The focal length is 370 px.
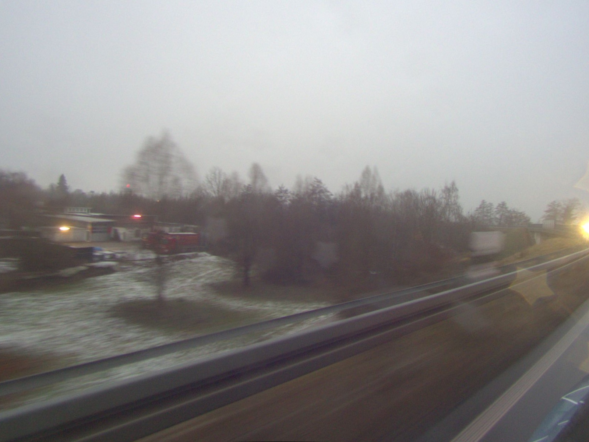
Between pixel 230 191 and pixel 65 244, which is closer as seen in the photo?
pixel 65 244

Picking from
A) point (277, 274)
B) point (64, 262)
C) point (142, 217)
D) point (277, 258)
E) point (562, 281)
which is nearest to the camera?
point (562, 281)

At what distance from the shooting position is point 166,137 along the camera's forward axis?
33.7m

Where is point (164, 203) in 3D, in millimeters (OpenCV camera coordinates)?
(-11380, -1488, 31560)

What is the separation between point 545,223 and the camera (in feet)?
250

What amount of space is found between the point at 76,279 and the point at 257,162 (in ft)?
84.6

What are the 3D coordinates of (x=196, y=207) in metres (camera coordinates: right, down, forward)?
(-9.43, -1.22, 34.86)

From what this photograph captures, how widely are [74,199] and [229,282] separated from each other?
21.3 metres

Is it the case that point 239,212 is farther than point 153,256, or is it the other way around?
point 239,212

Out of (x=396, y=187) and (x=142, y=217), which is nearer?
(x=142, y=217)

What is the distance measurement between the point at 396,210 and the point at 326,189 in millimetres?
13014

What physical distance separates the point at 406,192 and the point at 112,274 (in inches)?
1696

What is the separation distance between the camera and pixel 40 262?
40.4 meters

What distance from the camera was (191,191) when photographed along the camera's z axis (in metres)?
35.3

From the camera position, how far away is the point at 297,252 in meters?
51.7

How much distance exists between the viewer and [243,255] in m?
44.4

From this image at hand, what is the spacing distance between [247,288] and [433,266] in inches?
1008

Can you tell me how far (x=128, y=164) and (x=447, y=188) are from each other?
44551 mm

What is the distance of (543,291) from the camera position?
8006 millimetres

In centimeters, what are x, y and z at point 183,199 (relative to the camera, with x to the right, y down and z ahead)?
(-998, -189, 3249)

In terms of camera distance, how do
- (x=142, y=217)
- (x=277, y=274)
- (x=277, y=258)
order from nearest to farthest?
(x=142, y=217)
(x=277, y=274)
(x=277, y=258)

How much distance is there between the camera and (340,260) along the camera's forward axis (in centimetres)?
2396

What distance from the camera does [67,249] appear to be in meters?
44.1
